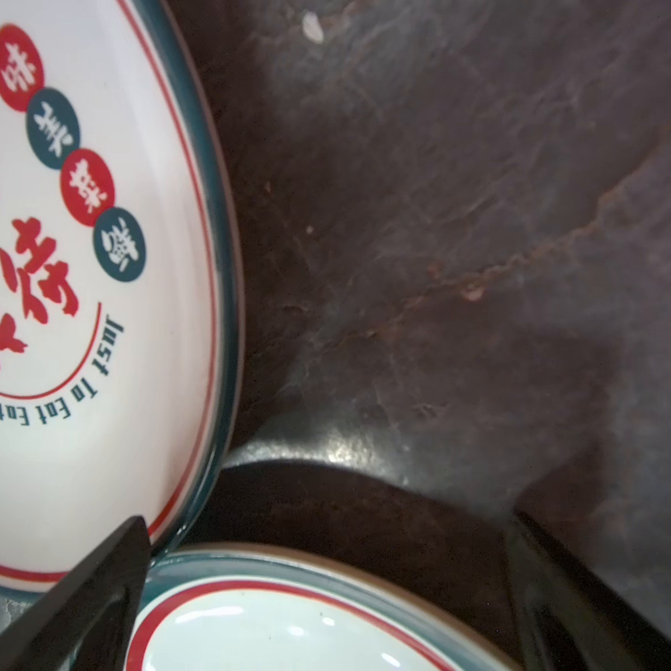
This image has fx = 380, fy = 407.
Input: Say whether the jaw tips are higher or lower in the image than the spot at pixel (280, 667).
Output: The jaw tips are higher in the image.
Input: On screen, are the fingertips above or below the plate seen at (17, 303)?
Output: The fingertips appear below the plate seen at (17, 303) in the image.
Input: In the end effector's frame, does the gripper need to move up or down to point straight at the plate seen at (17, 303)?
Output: The gripper should go up.
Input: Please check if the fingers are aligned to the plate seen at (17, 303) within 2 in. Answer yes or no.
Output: no
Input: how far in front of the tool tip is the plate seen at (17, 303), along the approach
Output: It's 1.7 in.
